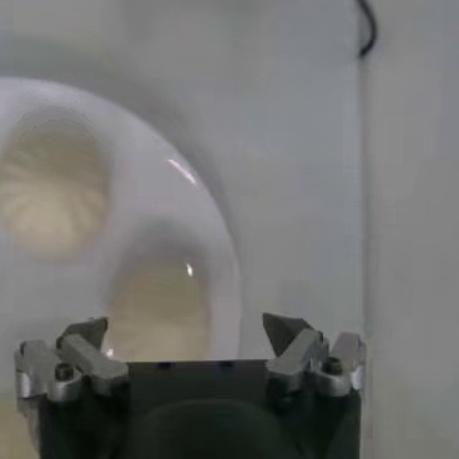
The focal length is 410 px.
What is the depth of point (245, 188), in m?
0.38
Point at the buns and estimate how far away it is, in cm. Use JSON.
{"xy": [50, 185], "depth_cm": 29.8}
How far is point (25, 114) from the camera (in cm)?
28.4
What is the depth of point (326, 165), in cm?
41.8
